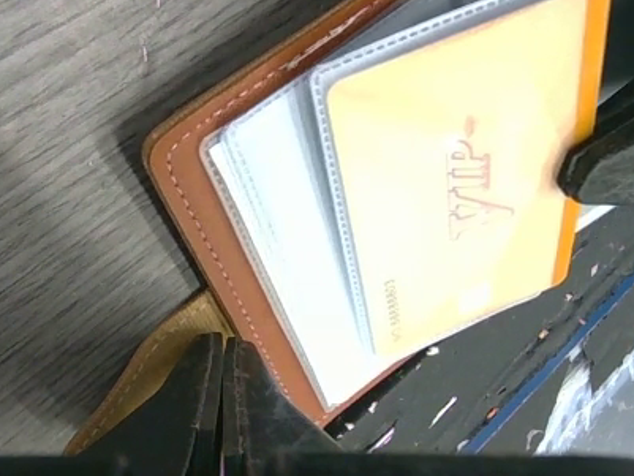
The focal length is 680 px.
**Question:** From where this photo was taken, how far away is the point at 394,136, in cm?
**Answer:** about 13.2 centimeters

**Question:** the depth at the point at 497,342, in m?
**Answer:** about 0.243 meters

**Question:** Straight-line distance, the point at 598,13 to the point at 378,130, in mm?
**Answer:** about 45 millimeters

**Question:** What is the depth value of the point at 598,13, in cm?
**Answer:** about 13.4 centimeters

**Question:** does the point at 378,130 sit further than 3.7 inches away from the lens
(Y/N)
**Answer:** Y

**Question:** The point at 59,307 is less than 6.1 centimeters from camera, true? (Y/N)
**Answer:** N

